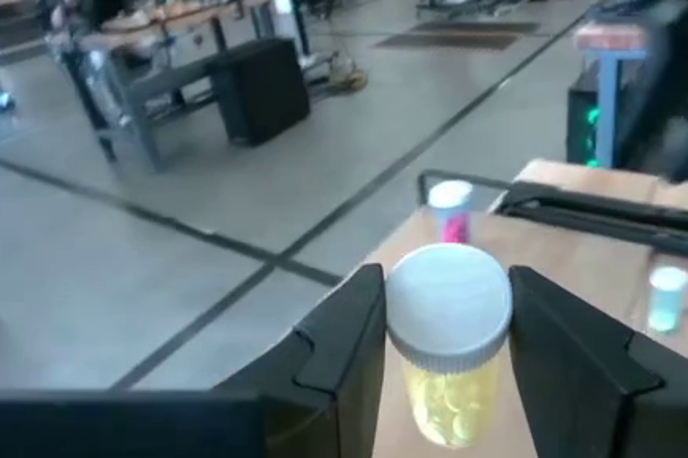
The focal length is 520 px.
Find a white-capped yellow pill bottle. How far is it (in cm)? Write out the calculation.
Position in the image: (447, 282)
Opposite edges: (395, 346), (501, 346)
Size in pixels = 501 - 395 = 106 px
Real size ≈ 2.0 cm
Distance from the camera = focal length · real size / size in pixels = 520 · 2.0 / 106 = 9.8 cm
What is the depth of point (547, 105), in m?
3.249
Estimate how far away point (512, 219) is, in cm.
68.5
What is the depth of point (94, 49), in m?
2.919
